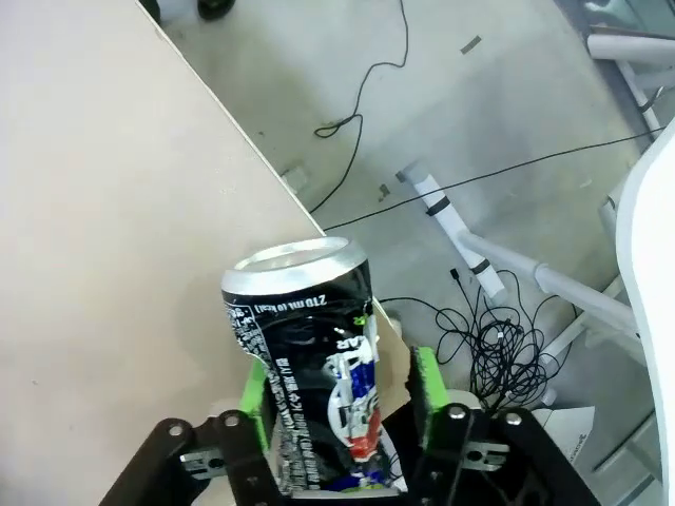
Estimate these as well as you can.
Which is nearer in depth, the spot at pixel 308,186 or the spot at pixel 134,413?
the spot at pixel 134,413

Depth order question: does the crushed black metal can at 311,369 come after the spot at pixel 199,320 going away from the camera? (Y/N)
N

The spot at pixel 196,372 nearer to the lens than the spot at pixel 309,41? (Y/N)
Y

